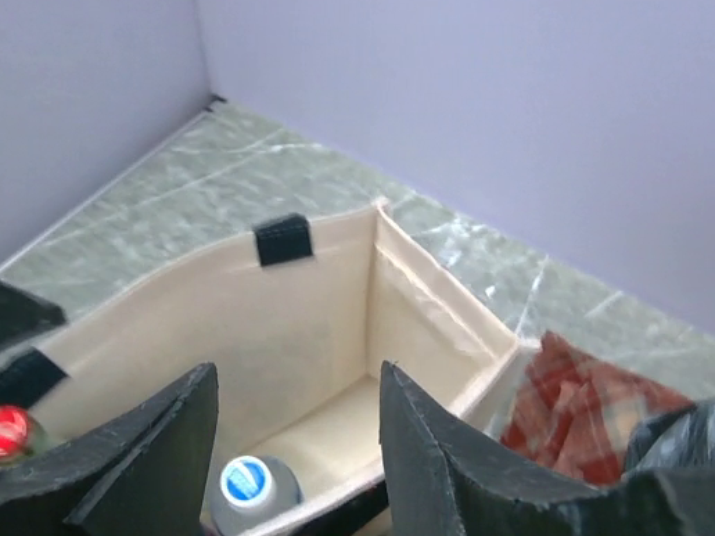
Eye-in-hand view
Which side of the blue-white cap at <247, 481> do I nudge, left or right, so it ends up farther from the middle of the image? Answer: right
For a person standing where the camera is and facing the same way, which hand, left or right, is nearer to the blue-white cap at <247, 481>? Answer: left
